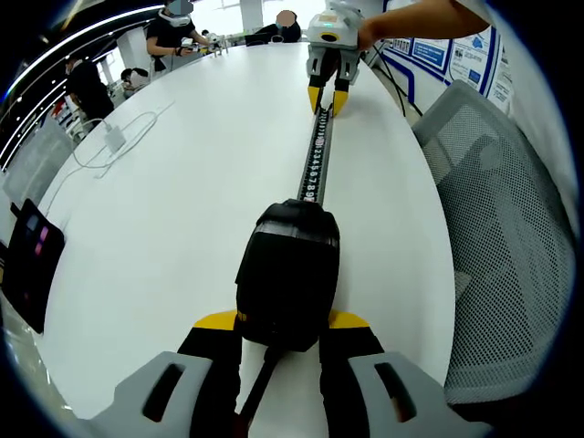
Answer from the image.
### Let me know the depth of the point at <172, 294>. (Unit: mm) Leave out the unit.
147

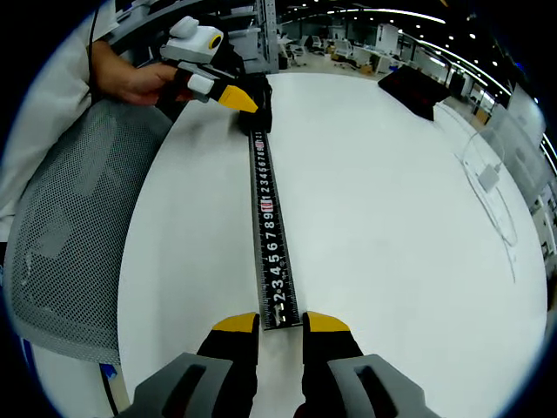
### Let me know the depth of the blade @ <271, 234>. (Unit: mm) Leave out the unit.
143

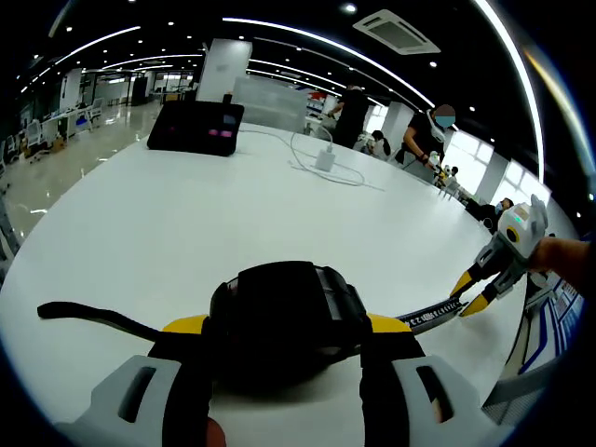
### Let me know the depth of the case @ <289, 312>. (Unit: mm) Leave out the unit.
71

